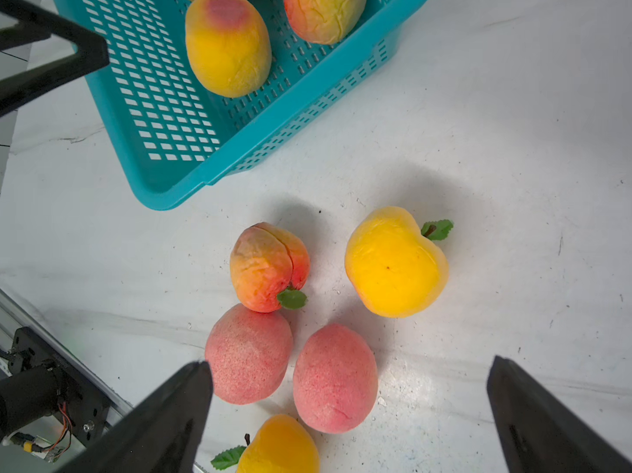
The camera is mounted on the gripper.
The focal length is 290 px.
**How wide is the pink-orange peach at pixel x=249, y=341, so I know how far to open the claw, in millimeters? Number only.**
70

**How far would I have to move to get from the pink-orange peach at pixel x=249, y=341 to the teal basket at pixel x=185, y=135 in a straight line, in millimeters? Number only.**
188

